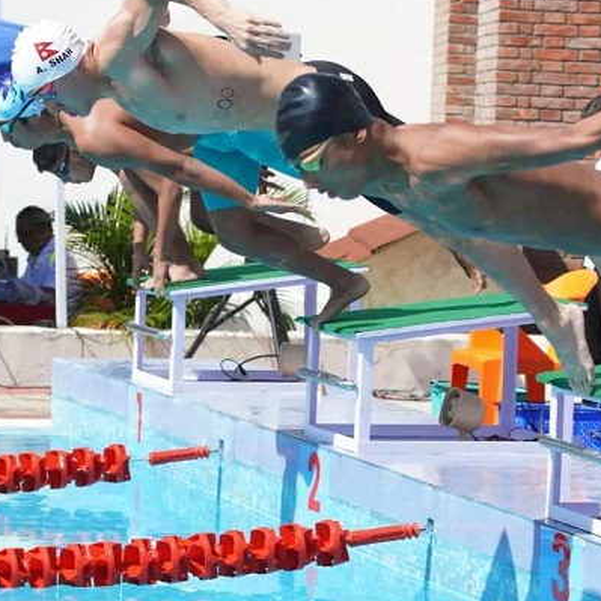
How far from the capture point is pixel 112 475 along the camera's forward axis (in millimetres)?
9032

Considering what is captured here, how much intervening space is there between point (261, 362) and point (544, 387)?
9.92 feet

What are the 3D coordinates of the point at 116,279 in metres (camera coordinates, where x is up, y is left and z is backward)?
(0.15, 1.34, -14.22)

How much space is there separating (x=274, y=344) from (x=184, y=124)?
4.80 m

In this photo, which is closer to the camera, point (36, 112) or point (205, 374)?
point (36, 112)

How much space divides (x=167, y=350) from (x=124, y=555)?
6130 millimetres

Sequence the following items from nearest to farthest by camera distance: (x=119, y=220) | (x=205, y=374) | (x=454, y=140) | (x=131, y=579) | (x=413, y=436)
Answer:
(x=454, y=140) < (x=131, y=579) < (x=413, y=436) < (x=205, y=374) < (x=119, y=220)

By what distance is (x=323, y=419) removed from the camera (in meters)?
9.11

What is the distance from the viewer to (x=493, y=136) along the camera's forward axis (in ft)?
18.5

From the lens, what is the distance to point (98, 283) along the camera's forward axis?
14.3 meters

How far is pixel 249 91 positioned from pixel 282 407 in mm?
2770

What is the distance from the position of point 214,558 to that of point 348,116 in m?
2.24

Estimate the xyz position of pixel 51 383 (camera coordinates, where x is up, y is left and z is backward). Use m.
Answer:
(-0.53, 1.58, -12.36)

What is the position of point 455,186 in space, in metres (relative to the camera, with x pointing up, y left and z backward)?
(0.33, -0.45, -5.69)

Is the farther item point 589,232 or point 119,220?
point 119,220

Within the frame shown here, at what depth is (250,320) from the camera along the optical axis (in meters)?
15.6

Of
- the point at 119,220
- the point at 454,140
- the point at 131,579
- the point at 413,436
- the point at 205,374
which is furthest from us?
the point at 119,220

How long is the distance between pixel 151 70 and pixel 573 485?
2.24 metres

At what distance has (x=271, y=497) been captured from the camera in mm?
8886

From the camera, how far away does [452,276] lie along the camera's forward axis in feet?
45.9

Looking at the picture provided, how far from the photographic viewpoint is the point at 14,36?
12000 millimetres

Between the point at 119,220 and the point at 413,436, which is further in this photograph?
the point at 119,220

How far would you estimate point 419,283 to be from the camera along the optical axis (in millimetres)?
13929
